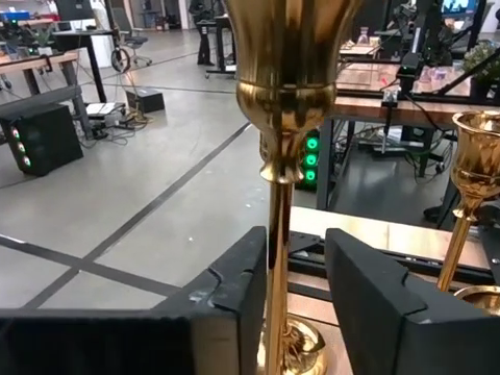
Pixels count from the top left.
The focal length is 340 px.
In the camera picture, the vertical way to aim at the gold cup at (481, 168) is up.
To line the gripper up with the gold cup at (481, 168), it needs to move seven centimetres to the right.
The distance separating the gold candlestick at (288, 30) from the fingertips is six centimetres.
